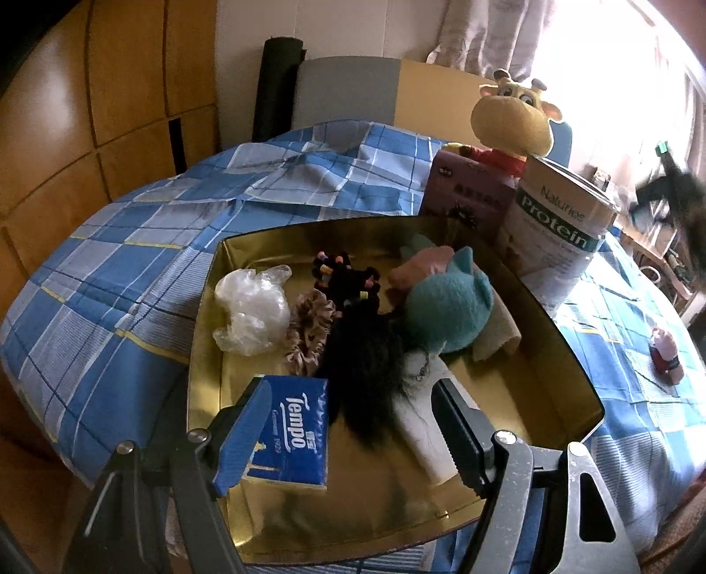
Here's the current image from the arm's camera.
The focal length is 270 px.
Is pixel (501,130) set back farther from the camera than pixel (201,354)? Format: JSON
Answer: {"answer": true}
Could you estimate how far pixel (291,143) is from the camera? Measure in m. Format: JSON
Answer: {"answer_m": 0.633}
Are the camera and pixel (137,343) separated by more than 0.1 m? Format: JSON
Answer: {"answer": true}
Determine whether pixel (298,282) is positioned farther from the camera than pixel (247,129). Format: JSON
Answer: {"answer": false}
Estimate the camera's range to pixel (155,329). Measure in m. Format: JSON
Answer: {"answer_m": 0.227}
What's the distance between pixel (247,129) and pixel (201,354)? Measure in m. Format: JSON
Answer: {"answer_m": 1.327}
